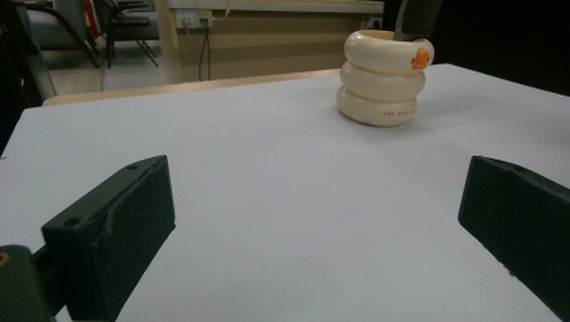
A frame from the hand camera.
depth from camera for the cream ribbed holder
Use inches.
Answer:
Approx. 12.8 inches
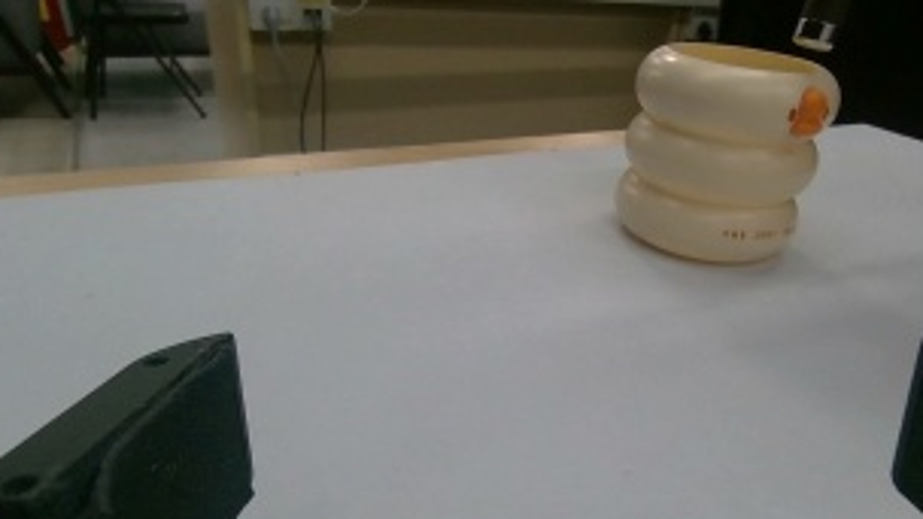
depth from camera for the cream ribbed holder
Use inches.
Answer:
Approx. 12.2 inches
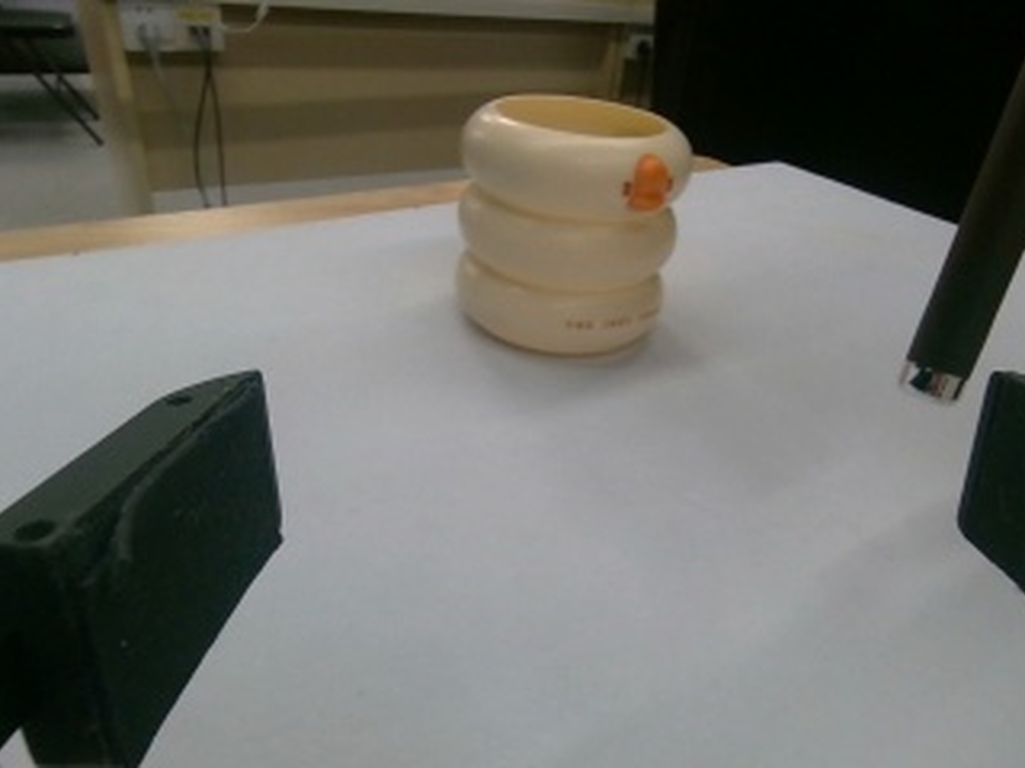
depth from camera for the cream ribbed holder
Use inches.
Answer:
Approx. 10.7 inches
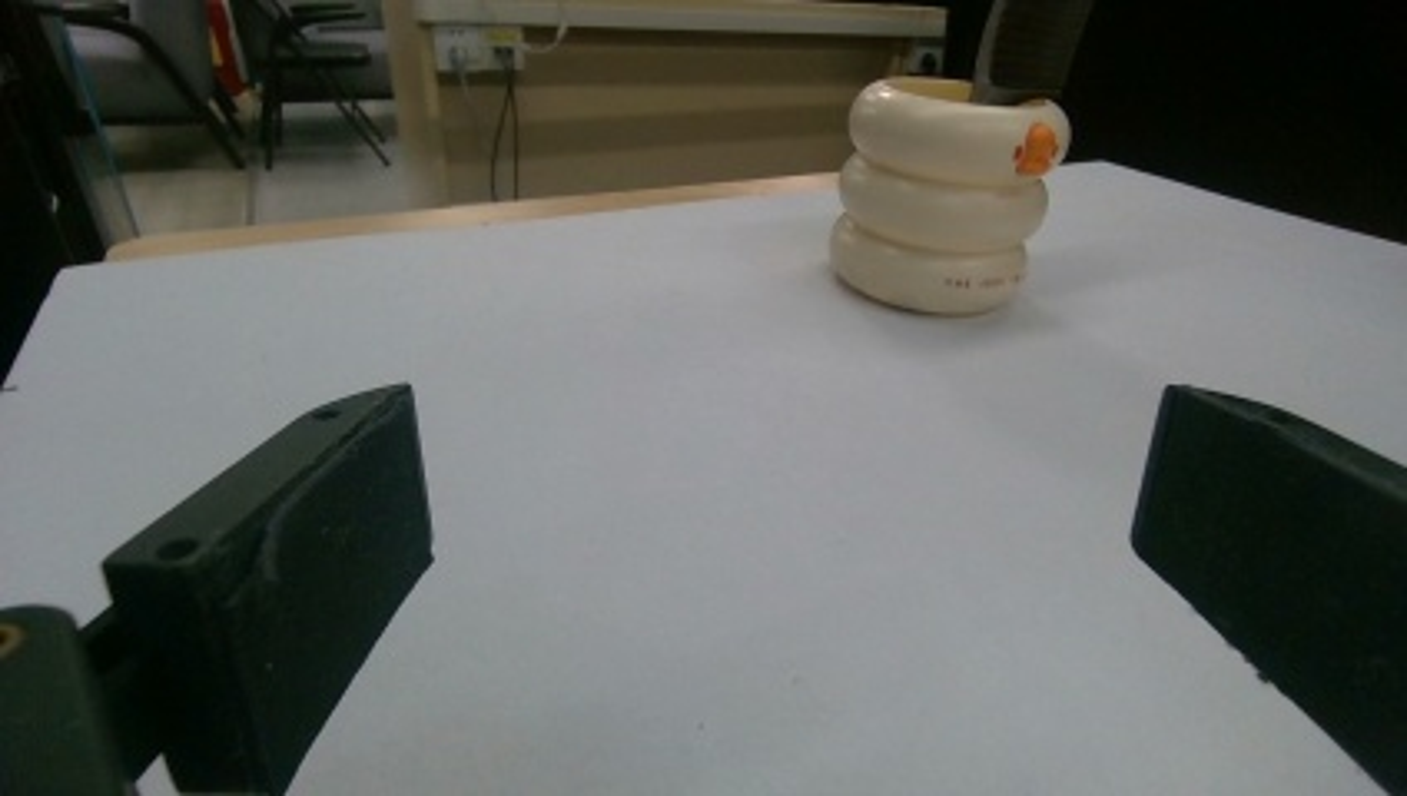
depth from camera for the cream ribbed holder
Use inches.
Answer:
Approx. 12.9 inches
